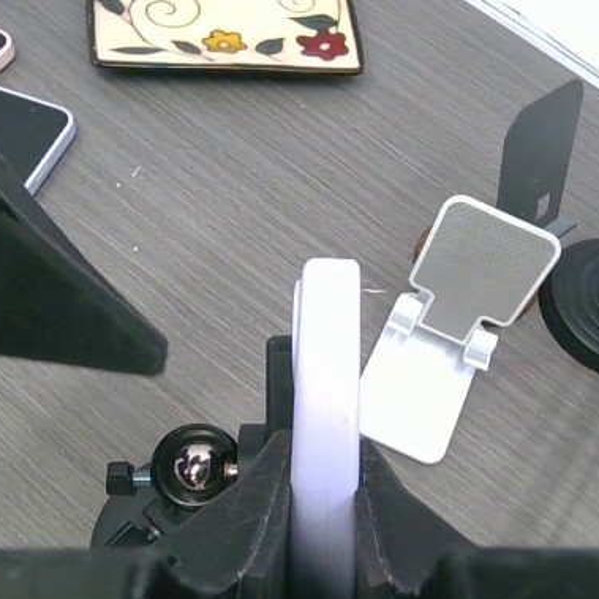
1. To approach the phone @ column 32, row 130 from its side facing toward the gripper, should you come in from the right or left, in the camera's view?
right
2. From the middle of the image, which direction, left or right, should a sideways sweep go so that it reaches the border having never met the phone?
right
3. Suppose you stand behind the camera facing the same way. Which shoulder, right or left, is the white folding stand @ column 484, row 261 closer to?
right
